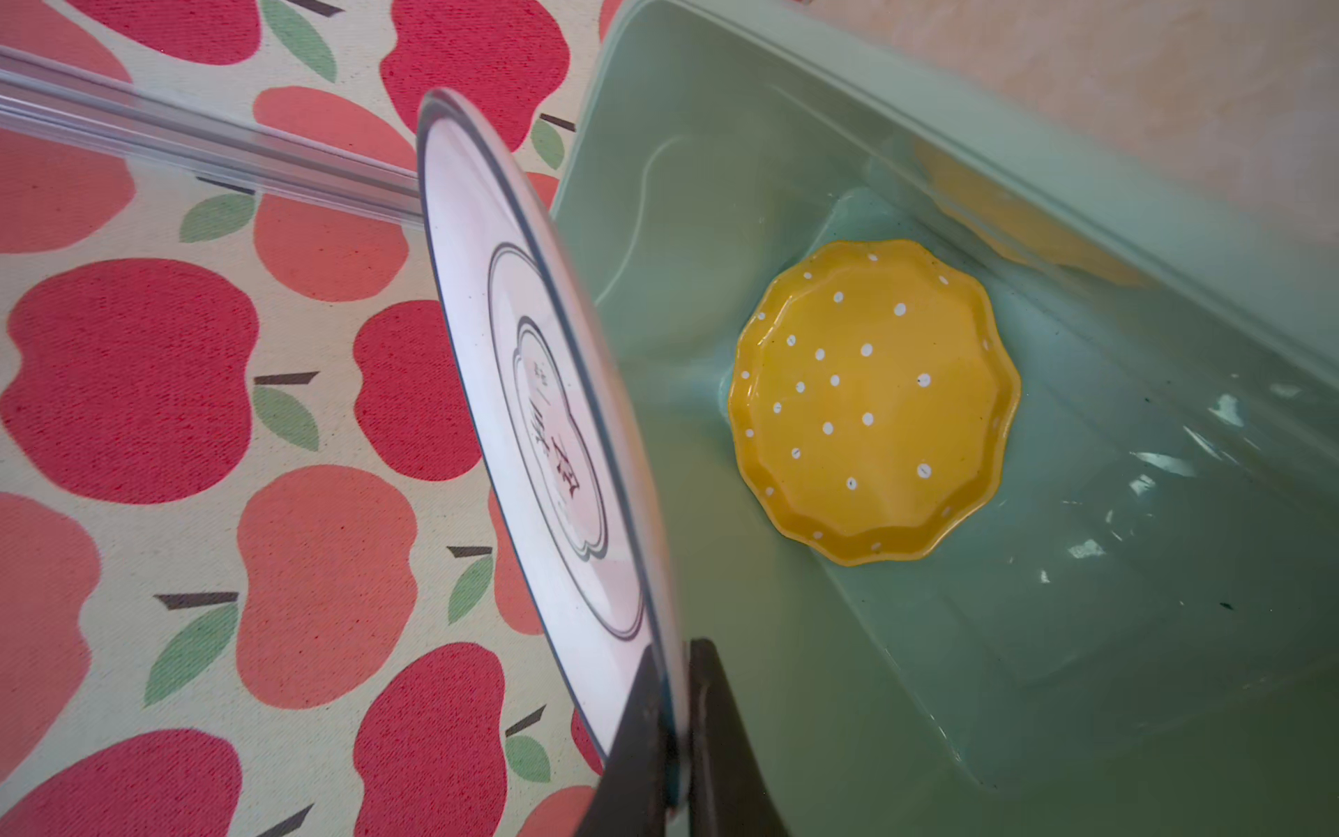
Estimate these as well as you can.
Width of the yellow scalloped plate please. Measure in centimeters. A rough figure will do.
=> 19 cm
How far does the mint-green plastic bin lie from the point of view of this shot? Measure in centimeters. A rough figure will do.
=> 23 cm
